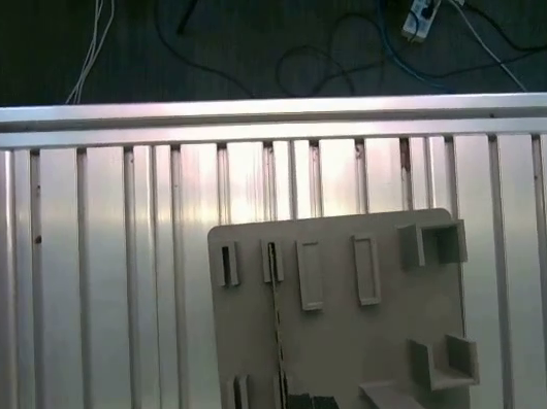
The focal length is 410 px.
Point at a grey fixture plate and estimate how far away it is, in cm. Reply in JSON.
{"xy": [356, 303], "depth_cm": 34.1}
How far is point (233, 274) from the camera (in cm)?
31.8
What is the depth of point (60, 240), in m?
0.344
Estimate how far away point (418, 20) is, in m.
1.197
